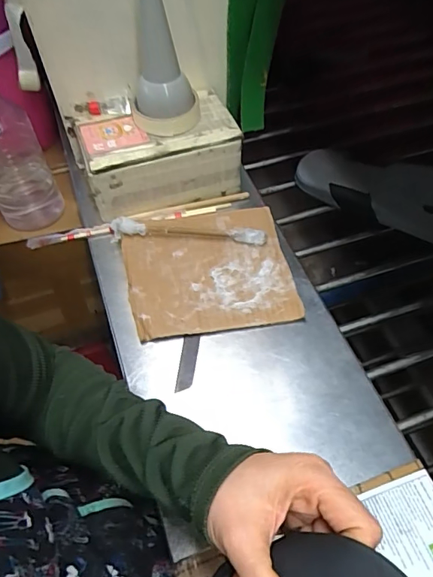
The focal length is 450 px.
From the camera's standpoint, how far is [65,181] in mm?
789

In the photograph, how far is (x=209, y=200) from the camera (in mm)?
609

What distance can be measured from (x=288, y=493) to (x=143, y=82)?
1.561ft

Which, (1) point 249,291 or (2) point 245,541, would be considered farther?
(1) point 249,291

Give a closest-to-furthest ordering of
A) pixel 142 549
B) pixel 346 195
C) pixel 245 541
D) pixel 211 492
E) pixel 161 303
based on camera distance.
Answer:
1. pixel 245 541
2. pixel 211 492
3. pixel 142 549
4. pixel 161 303
5. pixel 346 195

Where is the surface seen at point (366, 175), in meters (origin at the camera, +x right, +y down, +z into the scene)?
(0.217, -0.163, 0.648)

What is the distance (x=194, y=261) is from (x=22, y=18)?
317 millimetres

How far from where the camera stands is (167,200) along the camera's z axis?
58.7 centimetres

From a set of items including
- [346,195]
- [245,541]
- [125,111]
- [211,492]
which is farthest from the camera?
[346,195]

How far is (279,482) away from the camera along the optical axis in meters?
0.230

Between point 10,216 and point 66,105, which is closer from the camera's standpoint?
point 66,105

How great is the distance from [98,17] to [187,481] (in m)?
0.519

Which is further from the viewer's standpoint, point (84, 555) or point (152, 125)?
point (152, 125)

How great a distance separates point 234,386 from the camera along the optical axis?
45.8cm

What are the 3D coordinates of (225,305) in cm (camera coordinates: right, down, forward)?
(1.1, 1.9, 50.7)

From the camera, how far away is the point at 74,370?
1.232ft

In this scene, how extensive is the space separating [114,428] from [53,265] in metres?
0.508

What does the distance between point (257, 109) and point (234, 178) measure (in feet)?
0.496

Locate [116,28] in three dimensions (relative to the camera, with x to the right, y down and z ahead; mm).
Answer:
(-117, -305, 539)

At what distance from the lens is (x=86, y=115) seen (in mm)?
581

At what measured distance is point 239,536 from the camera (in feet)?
0.712

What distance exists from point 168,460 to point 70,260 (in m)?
0.551

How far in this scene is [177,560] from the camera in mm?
369
